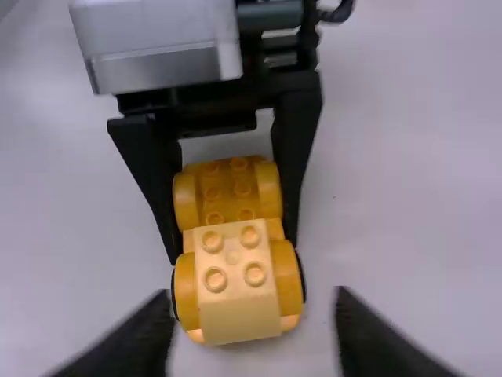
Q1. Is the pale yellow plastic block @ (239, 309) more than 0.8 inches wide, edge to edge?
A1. Yes

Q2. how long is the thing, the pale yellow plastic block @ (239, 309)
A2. 1.9 inches

